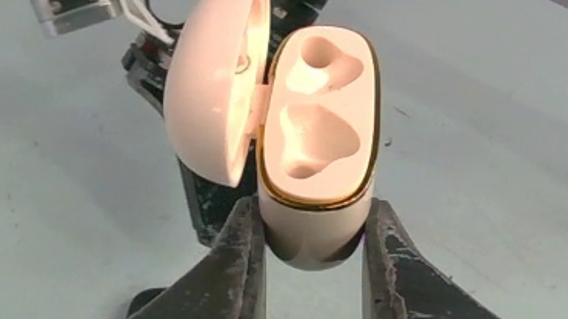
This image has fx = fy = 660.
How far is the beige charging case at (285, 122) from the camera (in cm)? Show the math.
True size ≈ 4.3 cm
Edge pixels: (174, 47), (373, 182)
Size in pixels = √((373 - 174)² + (182 - 47)²) = 240 px
Distance = focal length · true size / size in pixels = 660 · 4.3 / 240 = 11.8 cm
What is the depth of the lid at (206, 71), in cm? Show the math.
True size ≈ 1.7 cm
Edge pixels: (170, 67), (260, 79)
Size in pixels = √((260 - 170)² + (79 - 67)²) = 91 px
Distance = focal length · true size / size in pixels = 660 · 1.7 / 91 = 12.3 cm
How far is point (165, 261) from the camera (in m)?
0.465
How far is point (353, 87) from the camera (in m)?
0.133
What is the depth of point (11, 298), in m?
0.429
